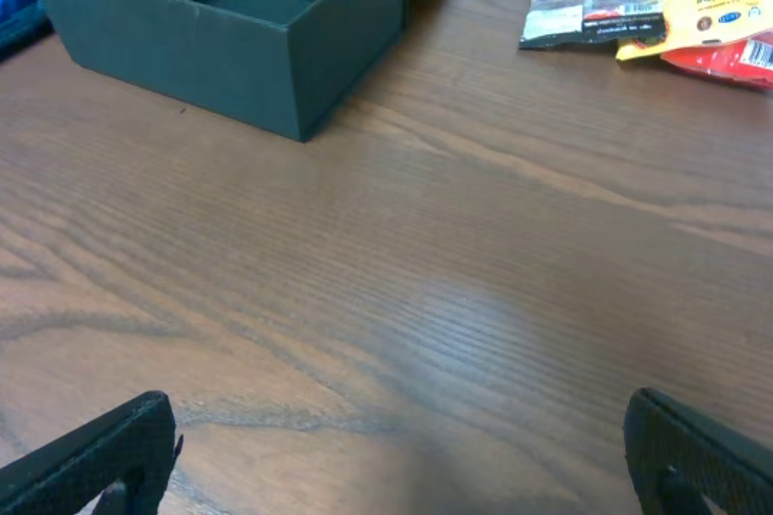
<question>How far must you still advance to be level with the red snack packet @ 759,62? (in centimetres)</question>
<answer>31.7 cm.</answer>
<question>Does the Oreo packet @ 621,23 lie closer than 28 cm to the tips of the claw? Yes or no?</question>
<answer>No.</answer>
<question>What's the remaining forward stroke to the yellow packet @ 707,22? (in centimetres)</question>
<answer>33.8 cm.</answer>
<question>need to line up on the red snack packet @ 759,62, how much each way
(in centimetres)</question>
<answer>Right 28.1 cm and up 5.9 cm.</answer>
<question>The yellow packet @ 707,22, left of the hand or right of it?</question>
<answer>Right.</answer>
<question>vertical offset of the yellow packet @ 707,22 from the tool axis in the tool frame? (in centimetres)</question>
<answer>Up 8.8 cm.</answer>
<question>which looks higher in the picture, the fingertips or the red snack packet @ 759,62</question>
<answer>The red snack packet @ 759,62.</answer>
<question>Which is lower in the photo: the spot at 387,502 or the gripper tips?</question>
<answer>The spot at 387,502.</answer>
